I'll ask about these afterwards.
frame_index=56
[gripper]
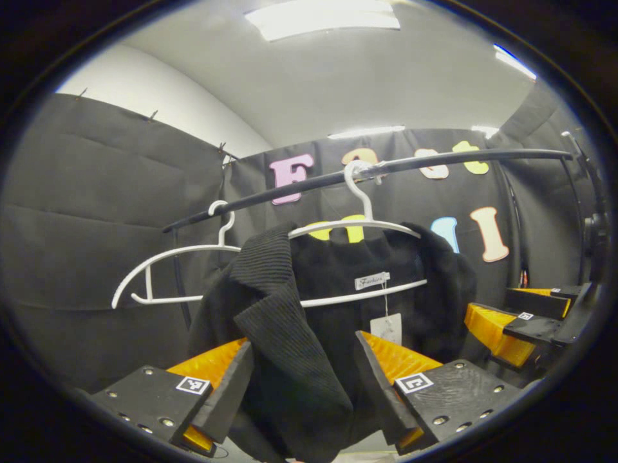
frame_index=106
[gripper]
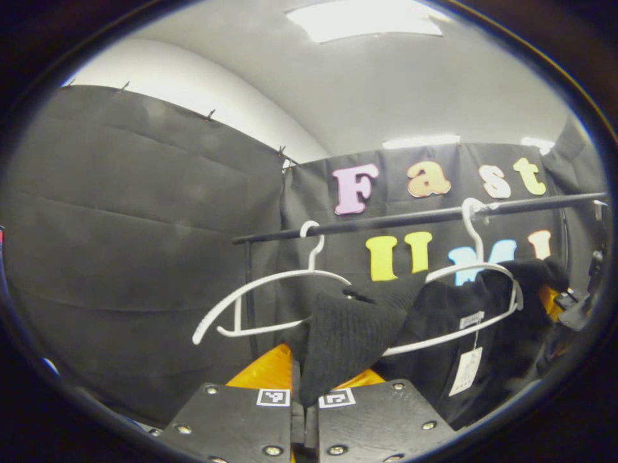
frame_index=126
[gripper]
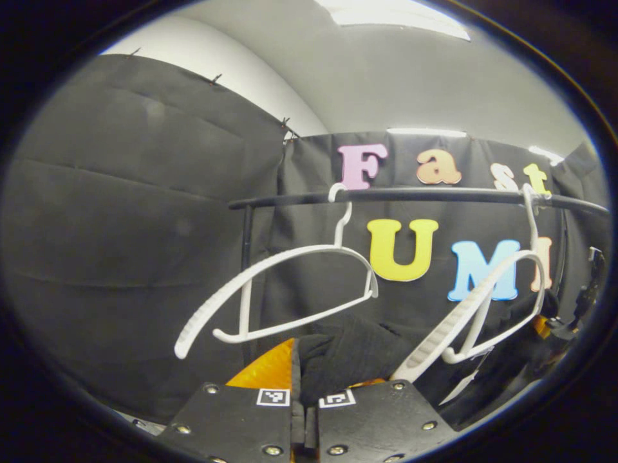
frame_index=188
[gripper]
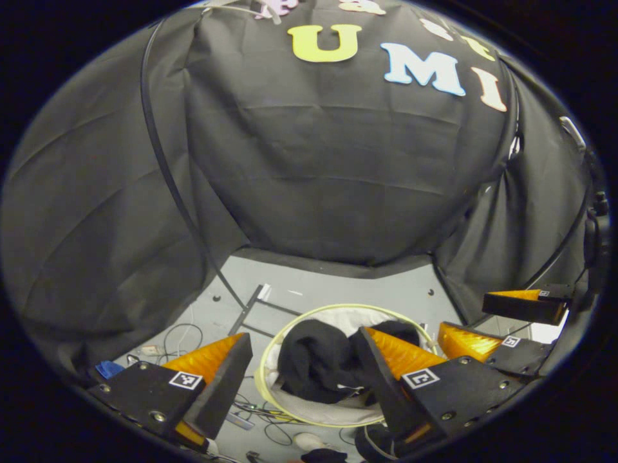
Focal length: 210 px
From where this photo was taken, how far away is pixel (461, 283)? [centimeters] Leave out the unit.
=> 91.5
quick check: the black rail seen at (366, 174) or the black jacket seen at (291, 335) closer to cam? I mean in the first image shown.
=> black jacket
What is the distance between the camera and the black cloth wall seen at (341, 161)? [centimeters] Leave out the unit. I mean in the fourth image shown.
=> 78.5
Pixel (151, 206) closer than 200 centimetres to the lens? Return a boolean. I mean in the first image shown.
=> true
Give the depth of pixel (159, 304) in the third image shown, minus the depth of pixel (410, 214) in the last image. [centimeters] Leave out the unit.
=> -31.4
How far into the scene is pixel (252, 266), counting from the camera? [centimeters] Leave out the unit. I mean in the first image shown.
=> 16.3
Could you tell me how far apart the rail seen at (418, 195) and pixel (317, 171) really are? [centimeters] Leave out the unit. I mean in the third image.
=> 102.4
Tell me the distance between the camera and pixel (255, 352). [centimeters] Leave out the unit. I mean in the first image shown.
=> 13.3
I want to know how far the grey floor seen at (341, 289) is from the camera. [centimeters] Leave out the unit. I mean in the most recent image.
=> 103.7
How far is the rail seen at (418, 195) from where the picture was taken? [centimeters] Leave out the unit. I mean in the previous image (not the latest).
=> 22.8
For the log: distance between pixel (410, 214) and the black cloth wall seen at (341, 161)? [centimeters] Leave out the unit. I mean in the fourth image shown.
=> 42.3
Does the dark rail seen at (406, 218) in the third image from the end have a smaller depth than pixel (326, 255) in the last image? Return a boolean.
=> true
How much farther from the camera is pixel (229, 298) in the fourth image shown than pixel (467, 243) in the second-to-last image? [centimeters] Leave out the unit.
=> 34.0
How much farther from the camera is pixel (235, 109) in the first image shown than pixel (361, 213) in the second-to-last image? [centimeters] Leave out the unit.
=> 155.2
